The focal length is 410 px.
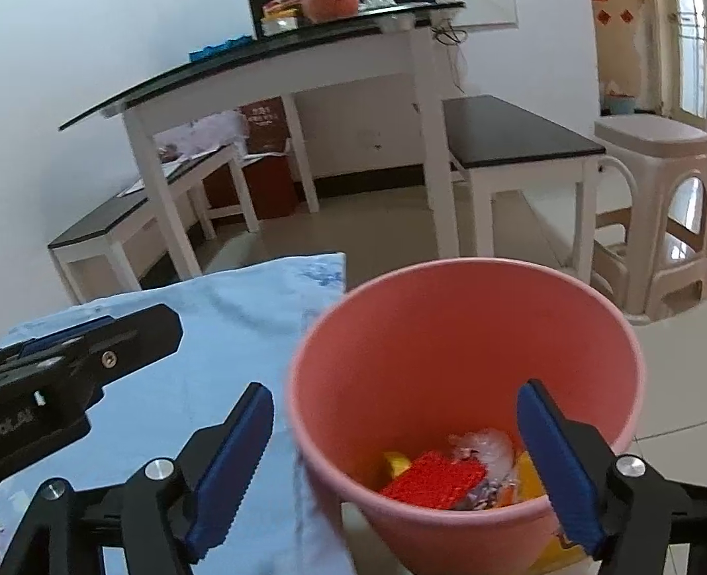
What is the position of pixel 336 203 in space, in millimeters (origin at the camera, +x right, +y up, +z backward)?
(-84, 403, -1929)

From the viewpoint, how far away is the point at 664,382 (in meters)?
0.689

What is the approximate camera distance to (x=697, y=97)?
6.118ft

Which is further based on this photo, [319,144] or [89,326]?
[319,144]

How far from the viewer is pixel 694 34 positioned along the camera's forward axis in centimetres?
164.0

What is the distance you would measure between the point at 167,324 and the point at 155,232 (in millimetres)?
1669

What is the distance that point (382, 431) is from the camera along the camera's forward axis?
33.3 cm

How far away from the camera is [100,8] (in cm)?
109.1

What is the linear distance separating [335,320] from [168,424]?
0.159 meters

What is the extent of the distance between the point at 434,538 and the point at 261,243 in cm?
164.4

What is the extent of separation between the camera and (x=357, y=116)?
1.785 meters

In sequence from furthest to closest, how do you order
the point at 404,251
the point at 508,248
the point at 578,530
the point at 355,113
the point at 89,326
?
the point at 355,113
the point at 404,251
the point at 508,248
the point at 89,326
the point at 578,530

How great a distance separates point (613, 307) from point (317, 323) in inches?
8.09

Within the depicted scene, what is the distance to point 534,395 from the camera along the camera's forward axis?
0.330 feet

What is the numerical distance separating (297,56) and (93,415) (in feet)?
2.000

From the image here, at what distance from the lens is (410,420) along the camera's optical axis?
1.159 feet

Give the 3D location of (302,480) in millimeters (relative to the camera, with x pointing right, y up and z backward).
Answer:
(-32, -110, -215)

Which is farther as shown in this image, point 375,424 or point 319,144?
point 319,144

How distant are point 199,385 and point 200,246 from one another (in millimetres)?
1676

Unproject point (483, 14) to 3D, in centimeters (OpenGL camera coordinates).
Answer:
(52.9, 118.0, -140.8)

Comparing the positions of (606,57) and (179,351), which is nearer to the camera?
(179,351)

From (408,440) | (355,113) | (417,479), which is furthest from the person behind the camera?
(355,113)

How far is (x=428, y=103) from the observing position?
63.4 centimetres
